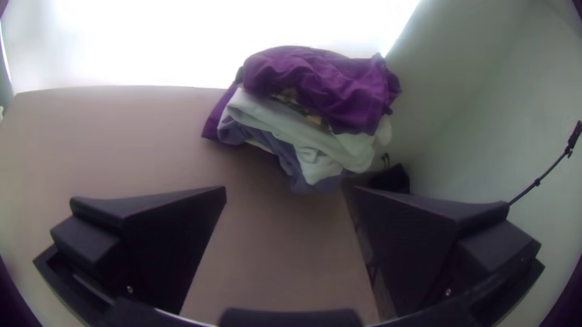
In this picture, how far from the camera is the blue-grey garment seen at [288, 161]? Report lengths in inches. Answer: Approx. 13.7 in.
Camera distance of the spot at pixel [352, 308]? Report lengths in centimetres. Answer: Approx. 27.9 cm.
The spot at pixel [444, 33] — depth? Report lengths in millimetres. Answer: Approx. 638 mm.
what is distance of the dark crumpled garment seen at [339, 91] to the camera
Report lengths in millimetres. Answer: Approx. 285 mm.
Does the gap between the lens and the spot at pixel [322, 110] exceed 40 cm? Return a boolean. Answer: False
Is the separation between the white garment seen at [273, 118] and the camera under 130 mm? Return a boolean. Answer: False
